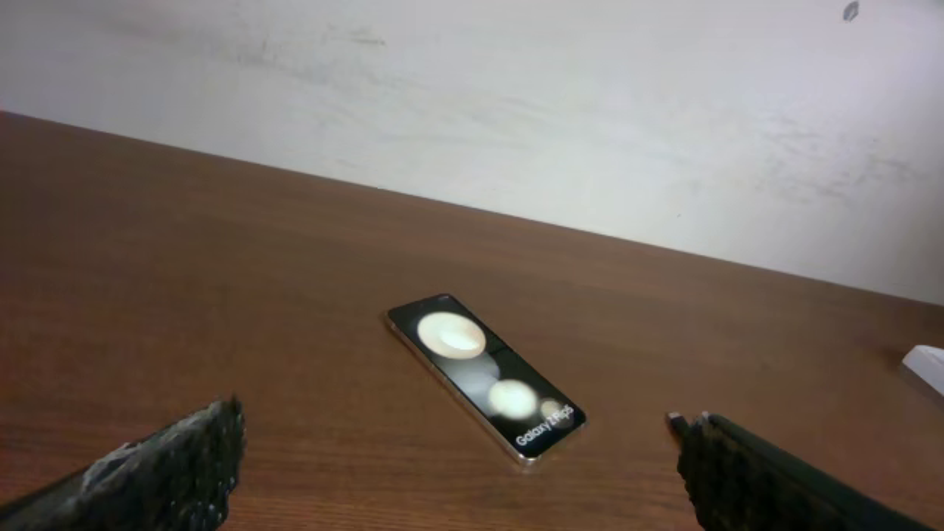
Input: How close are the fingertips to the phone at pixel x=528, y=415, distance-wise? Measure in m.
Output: around 0.255 meters
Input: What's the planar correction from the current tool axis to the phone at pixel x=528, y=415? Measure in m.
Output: right: 0.040 meters, down: 0.170 meters
